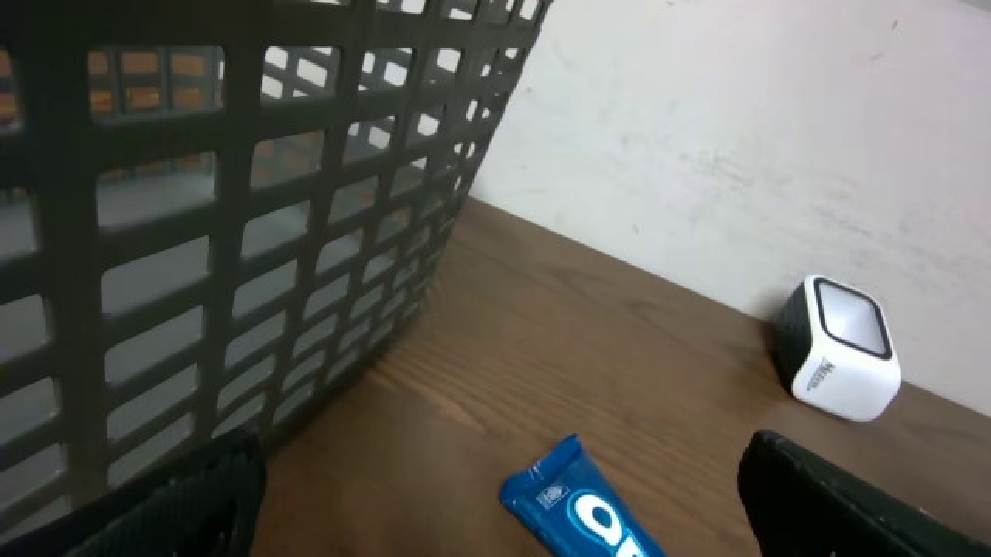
1. Does the end effector need a leftward or rightward shift to align with the grey basket at column 228, row 214?
left
2. How far should I advance the hand so its fingertips are level with the grey basket at column 228, row 214 (millimeters)? Just the number.
49
3. Give the two-axis move, ignoring depth, that centers the gripper on the blue Oreo pack at column 559, row 495. Use millimeters. Just the number. Use signs: + is right and up.
[34, -155]
